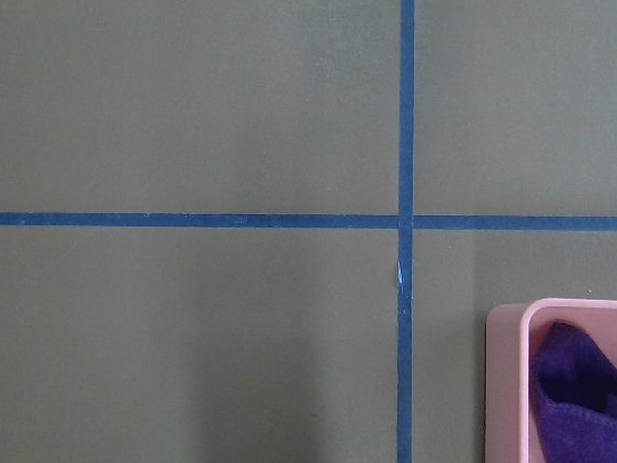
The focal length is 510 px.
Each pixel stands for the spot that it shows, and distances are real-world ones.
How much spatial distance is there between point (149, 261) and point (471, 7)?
1.000 ft

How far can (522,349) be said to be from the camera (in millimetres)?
263

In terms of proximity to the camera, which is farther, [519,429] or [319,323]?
[319,323]

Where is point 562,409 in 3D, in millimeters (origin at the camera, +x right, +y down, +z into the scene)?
(154, 108, 310)

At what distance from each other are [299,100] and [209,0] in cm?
10.6

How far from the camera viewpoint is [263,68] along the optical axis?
389mm

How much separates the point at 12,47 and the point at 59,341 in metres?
0.234

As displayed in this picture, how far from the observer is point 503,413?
0.301 metres

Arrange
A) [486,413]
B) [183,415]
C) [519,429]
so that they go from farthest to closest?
1. [183,415]
2. [486,413]
3. [519,429]

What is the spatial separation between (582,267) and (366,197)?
159 millimetres

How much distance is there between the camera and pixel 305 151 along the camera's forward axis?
38.2cm

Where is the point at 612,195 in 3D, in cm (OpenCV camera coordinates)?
(21.5, -2.5, 36.2)

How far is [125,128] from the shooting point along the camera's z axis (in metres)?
0.394

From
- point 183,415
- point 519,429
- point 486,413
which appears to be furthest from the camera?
point 183,415

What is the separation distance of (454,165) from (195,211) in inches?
7.62

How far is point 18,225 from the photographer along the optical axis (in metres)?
0.395

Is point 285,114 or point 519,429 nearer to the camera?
point 519,429

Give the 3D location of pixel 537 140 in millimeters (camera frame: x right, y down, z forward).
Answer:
(165, -66, 369)

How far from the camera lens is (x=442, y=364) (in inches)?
14.30

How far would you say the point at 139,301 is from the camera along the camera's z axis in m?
0.383

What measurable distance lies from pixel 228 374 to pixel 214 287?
0.065m

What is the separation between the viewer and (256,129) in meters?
0.386

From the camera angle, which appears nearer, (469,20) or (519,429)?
(519,429)
